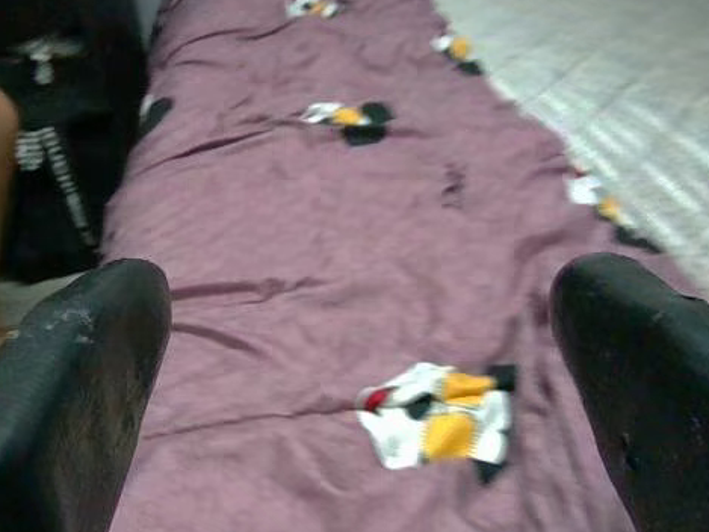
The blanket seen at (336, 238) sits 23.0 inches from the camera.
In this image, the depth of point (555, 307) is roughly 4.1 inches.
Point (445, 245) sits 22.2 inches from the camera.
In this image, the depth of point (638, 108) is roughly 34.0 inches.
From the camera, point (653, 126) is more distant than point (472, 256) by 10.5 inches.
